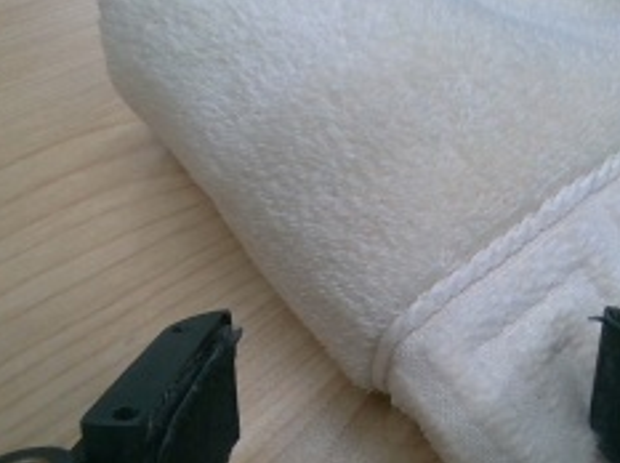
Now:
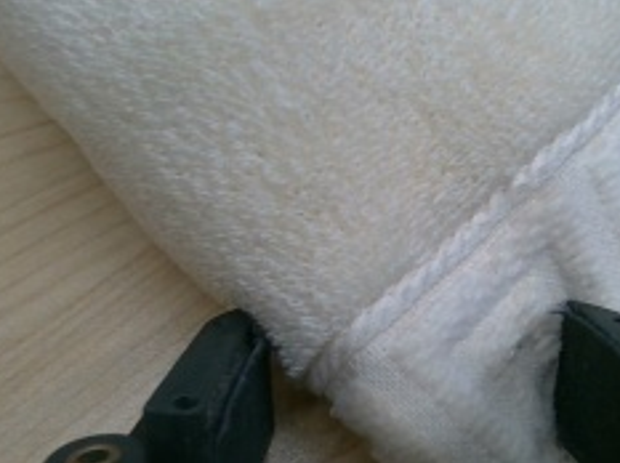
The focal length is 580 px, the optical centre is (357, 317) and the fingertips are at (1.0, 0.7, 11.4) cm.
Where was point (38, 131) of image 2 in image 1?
[189, 213]
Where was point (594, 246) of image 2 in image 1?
out of view
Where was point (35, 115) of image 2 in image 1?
[184, 202]
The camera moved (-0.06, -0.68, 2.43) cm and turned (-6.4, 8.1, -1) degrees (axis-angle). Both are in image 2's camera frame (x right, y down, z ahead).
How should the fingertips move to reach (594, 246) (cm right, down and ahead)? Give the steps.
Same point in image 1: out of view, so can't triangulate
Estimated depth ≈ 11.1 cm
Right of the camera = (x - centre x) * depth / focal length = (594 - 357) * 11.1 / 580 = 4.5 cm
Down from the camera = (y - centre y) * depth / focal length = (246 - 317) * 11.1 / 580 = -1.4 cm
From the fingertips = (right, down, depth) - fingertips = (4.5, -1.4, 11.1) - (1.0, 0.7, 11.4) = (3.5, -2.1, -0.3) cm
Between the fingers? no
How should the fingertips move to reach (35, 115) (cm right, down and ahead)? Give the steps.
Same point in image 1: (184, 202)
Lens distortion: small
Corrected for the turn = (184, 202) rotated by (6.4, -8.1, 1) degrees = (86, 120)
Disparity in x = 86 - 35 = 51 px
Pixels from centre = 86 - 357 = -271 px
Depth = (focal length * move right - pixels from centre * move ahead) / disparity = (580 * (-0.06) - (-271) * 2.43) / 51 = (-34.8 - (-658.53)) / 51 = 623.73 / 51 = 12.2 cm
Right of the camera = (x - centre x) * depth / focal length = (35 - 357) * 12.2 / 580 = -6.8 cm
Down from the camera = (y - centre y) * depth / focal length = (115 - 317) * 12.2 / 580 = -4.2 cm
From the fingertips = (right, down, depth) - fingertips = (-6.8, -4.2, 12.2) - (1.0, 0.7, 11.4) = (-7.8, -4.9, 0.8) cm
Between the fingers? no
